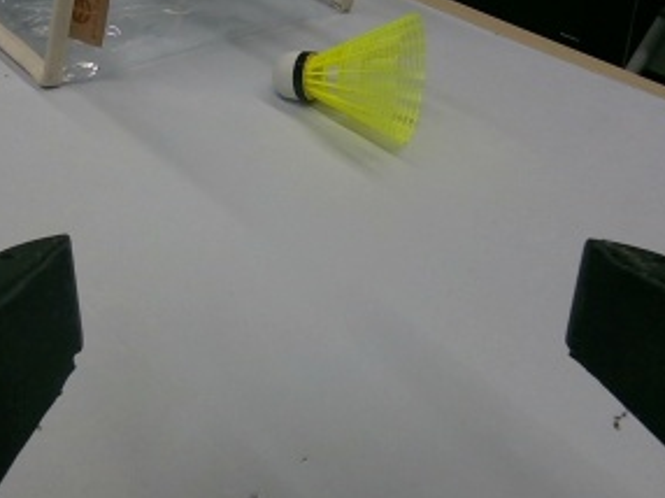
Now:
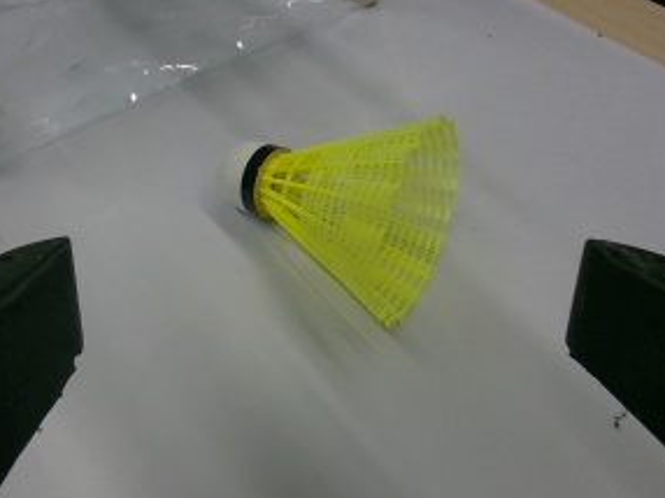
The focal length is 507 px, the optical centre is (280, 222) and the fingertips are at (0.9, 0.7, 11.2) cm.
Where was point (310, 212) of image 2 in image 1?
[342, 85]
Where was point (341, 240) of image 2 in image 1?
[364, 96]
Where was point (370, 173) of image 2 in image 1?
[378, 54]
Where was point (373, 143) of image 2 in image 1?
[376, 36]
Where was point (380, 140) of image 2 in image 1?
[381, 34]
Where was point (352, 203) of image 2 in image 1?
[369, 74]
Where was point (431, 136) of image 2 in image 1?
[411, 26]
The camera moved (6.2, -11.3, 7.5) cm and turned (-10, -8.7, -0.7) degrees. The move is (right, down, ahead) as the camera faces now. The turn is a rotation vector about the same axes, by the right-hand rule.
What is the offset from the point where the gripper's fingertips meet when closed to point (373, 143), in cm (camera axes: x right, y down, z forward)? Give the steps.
Match in image 1: (376, 36)
Lens distortion: small
With the camera's turn undone = (376, 36) rotated by (10, 8.7, 0.7) degrees = (475, -82)
Shift in y = -82 − 143 = -225 px
Pixels from centre = -82 − 222 = -304 px
Depth = (focal length × move down − pixels from centre × move ahead) ÷ shift = (507 × (-11.3) − (-304) × 7.5) ÷ (-225) = (-5729.1 − (-2280)) ÷ (-225) = -3449.1 ÷ (-225) = 15.3 cm
Right of the camera = (x − centre x) × depth ÷ focal length = (373 − 280) × 15.3 ÷ 507 = 2.8 cm
Down from the camera = (y − centre y) × depth ÷ focal length = (143 − 222) × 15.3 ÷ 507 = -2.4 cm
From the fingertips = (right, down, depth) − fingertips = (2.8, -2.4, 15.3) − (0.9, 0.7, 11.2) = (1.9, -3.1, 4.1) cm
Would the fingertips close on that exact spot? no
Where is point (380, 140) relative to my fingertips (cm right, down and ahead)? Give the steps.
Match in image 1: (381, 34)
Lens distortion: small
With the camera's turn undone = (381, 34) rotated by (10, 8.7, 0.7) degrees = (481, -85)
Shift in y = -85 − 140 = -225 px
Pixels from centre = -85 − 222 = -307 px
Depth = (focal length × move down − pixels from centre × move ahead) ÷ shift = (507 × (-11.3) − (-307) × 7.5) ÷ (-225) = (-5729.1 − (-2302.5)) ÷ (-225) = -3426.6 ÷ (-225) = 15.2 cm
Right of the camera = (x − centre x) × depth ÷ focal length = (380 − 280) × 15.2 ÷ 507 = 3.0 cm
Down from the camera = (y − centre y) × depth ÷ focal length = (140 − 222) × 15.2 ÷ 507 = -2.5 cm
From the fingertips = (right, down, depth) − fingertips = (3.0, -2.5, 15.2) − (0.9, 0.7, 11.2) = (2.1, -3.2, 4.0) cm
Would the fingertips close on that exact spot? no
